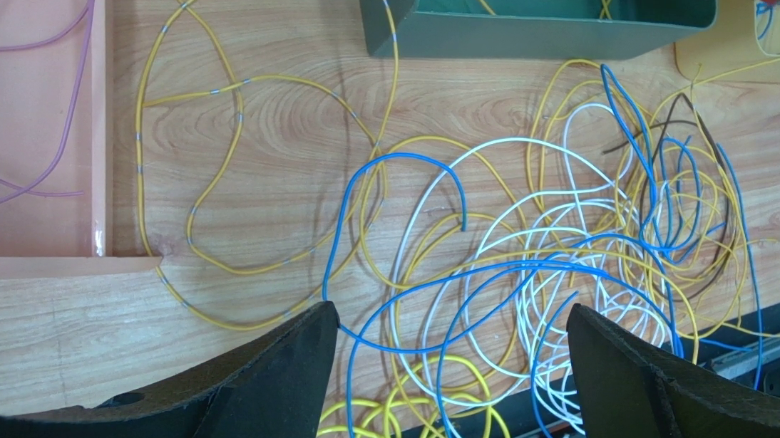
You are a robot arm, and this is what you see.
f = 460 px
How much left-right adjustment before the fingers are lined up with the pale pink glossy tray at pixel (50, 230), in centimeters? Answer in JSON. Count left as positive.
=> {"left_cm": 15.7}
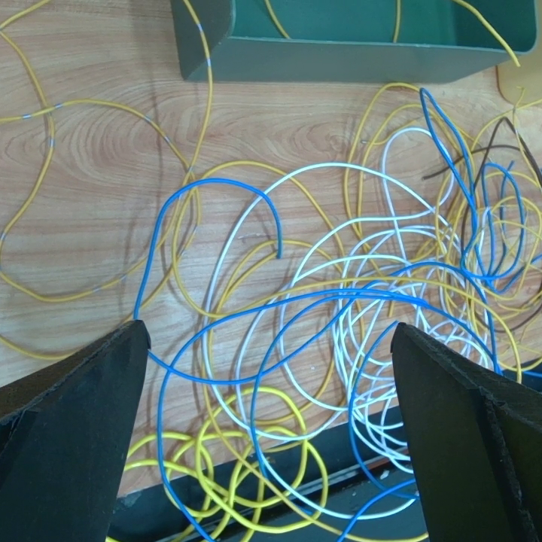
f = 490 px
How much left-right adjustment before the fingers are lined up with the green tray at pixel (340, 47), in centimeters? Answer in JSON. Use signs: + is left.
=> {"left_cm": -3.1}
